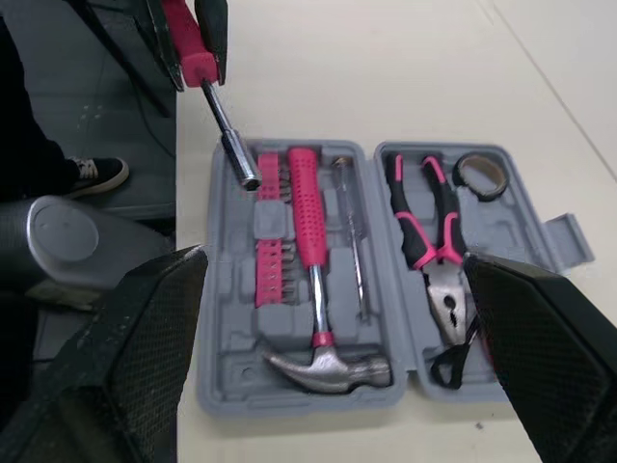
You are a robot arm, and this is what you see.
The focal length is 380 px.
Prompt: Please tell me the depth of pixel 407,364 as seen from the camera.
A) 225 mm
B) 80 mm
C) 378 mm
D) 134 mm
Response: A) 225 mm

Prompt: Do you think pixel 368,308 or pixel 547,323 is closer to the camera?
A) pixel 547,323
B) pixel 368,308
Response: A) pixel 547,323

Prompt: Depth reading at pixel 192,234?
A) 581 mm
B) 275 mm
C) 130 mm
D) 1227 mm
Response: B) 275 mm

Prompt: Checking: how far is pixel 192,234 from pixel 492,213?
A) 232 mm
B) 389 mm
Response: A) 232 mm

